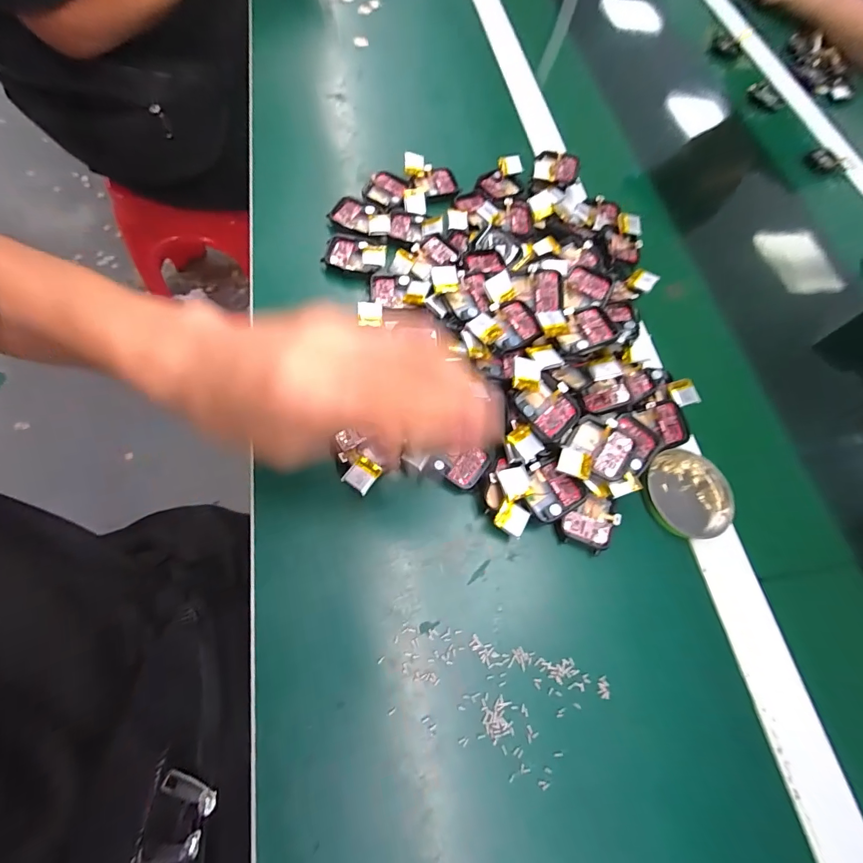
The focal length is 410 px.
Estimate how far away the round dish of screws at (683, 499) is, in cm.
31.0
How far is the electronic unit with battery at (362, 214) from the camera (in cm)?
36.7
